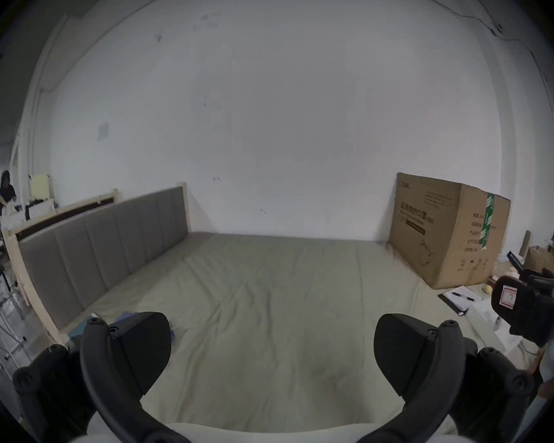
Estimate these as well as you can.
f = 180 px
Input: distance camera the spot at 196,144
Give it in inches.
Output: 45.7 in
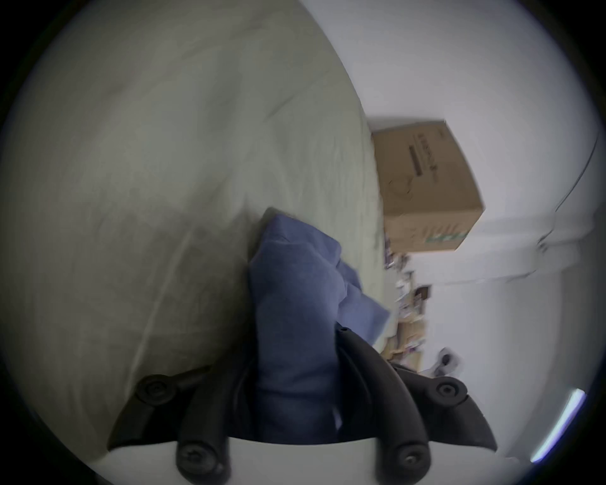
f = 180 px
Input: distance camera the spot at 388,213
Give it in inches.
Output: 28.3 in
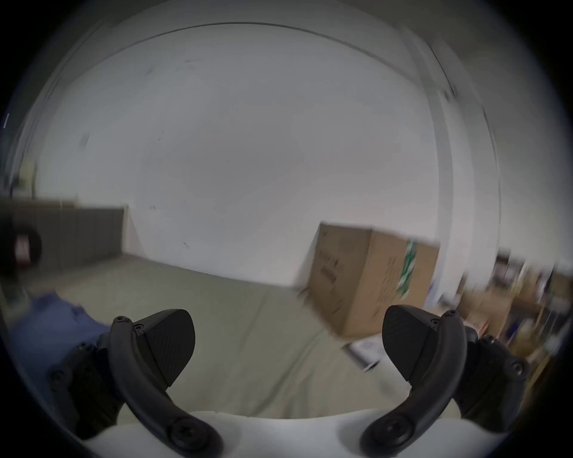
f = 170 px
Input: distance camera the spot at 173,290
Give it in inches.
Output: 27.7 in
